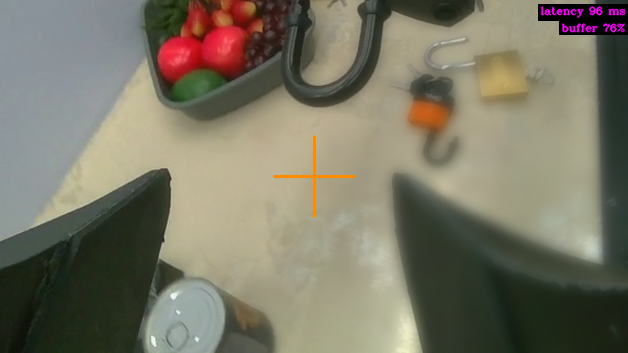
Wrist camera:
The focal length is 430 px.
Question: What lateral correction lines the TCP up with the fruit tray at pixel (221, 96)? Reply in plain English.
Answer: Relative to the jaws, the side-to-side position of the fruit tray at pixel (221, 96) is 101 mm to the left.

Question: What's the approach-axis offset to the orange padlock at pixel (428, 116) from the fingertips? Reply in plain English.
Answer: The forward distance from the fingertips along the gripper's pointing direction to the orange padlock at pixel (428, 116) is 240 mm.

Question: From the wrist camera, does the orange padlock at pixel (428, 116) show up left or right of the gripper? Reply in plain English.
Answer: The orange padlock at pixel (428, 116) is positioned to the gripper's right.

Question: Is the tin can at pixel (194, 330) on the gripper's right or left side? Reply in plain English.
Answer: Aligning the TCP with the tin can at pixel (194, 330) requires a shift to the left.

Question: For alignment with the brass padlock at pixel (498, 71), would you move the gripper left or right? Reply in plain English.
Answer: The side of the gripper that the brass padlock at pixel (498, 71) is on is the right.

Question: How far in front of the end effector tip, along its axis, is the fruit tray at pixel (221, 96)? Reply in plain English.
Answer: Along the gripper's pointing direction, the fruit tray at pixel (221, 96) lies ahead of the fingertips by 321 mm.

